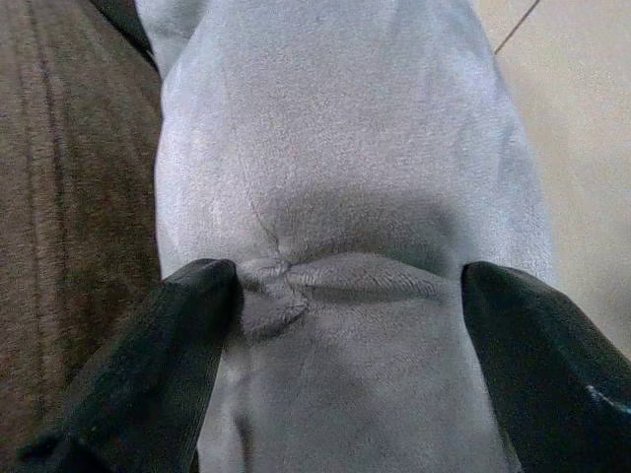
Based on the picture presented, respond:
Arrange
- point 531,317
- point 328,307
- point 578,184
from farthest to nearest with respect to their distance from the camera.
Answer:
point 578,184, point 328,307, point 531,317

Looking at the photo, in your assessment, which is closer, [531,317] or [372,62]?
[531,317]

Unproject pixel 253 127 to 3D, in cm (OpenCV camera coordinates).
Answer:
(-1.6, -2.7, 9.8)

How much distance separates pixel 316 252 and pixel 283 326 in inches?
0.76

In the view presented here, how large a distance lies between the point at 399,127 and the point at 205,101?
51 millimetres

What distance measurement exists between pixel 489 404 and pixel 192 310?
6.5 cm

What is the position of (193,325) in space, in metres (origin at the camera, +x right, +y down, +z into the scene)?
(-0.024, 0.017, 0.077)

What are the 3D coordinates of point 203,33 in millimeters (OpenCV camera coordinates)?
(-32, -56, 109)

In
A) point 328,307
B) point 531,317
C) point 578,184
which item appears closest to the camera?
point 531,317

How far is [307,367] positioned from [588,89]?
17.80 inches

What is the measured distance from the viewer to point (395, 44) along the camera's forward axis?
0.10 meters

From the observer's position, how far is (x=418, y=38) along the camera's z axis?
0.10m

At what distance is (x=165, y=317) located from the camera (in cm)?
7.0

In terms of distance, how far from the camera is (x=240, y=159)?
99mm

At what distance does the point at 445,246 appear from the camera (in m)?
0.10

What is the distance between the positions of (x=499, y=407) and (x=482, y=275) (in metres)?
0.03

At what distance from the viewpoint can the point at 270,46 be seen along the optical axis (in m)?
0.10

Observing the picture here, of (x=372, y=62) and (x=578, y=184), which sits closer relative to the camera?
(x=372, y=62)

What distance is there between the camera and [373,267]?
0.09m

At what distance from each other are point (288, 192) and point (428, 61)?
0.05 m

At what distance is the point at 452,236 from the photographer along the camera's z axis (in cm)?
10.0

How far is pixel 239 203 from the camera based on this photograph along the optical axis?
0.327 feet

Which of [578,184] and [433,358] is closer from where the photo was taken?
[433,358]
